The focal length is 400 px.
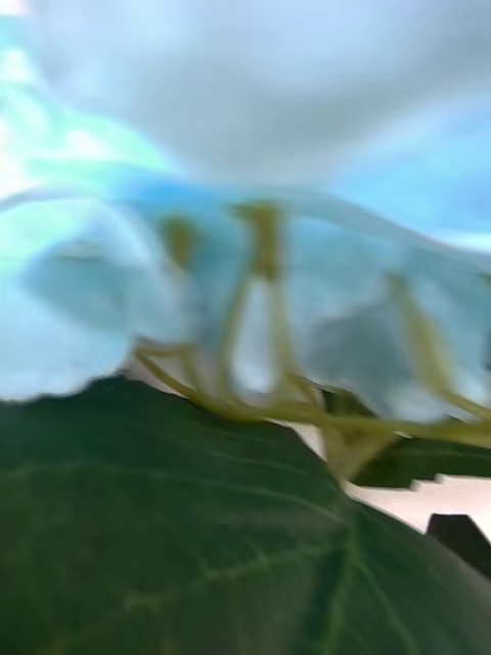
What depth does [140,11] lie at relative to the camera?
11.9cm

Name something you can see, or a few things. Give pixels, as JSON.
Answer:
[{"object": "big leaf", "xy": [206, 533]}]
